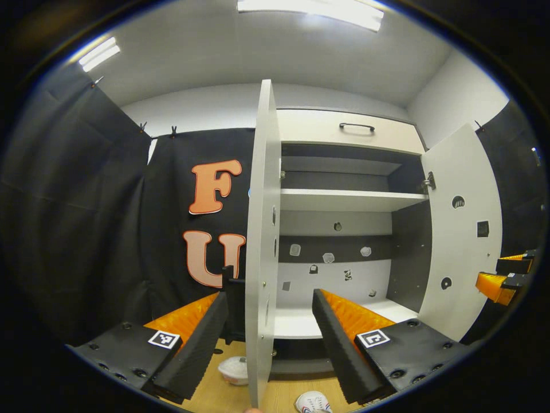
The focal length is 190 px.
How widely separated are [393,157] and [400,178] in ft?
0.417

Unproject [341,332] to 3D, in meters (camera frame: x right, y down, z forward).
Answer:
(0.038, 0.079, 0.074)

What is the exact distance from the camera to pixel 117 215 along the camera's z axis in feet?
2.150

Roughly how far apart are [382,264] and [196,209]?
897mm

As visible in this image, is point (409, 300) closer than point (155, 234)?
Yes

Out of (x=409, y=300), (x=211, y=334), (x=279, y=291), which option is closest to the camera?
(x=211, y=334)

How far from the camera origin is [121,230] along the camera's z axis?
0.670 meters

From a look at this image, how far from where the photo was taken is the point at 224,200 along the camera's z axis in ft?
2.770

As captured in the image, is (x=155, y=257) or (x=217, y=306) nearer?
(x=217, y=306)

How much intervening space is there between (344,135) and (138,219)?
1.035 meters

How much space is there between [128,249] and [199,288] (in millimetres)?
429

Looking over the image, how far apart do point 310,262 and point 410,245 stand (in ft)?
1.273

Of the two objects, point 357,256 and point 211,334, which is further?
point 357,256

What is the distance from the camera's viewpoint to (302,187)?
691mm

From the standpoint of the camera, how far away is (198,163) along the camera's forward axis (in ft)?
3.020

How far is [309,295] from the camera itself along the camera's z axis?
2.066 feet

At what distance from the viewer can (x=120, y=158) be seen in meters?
0.685

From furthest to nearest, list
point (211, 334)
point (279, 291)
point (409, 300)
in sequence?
point (279, 291), point (409, 300), point (211, 334)

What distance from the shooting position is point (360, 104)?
1.822 meters

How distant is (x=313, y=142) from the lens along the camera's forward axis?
1.620ft

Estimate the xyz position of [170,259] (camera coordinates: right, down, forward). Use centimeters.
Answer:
(-53.9, 31.1, 80.1)

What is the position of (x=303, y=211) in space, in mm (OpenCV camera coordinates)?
(106, 23, 678)

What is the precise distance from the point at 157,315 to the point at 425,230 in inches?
50.85
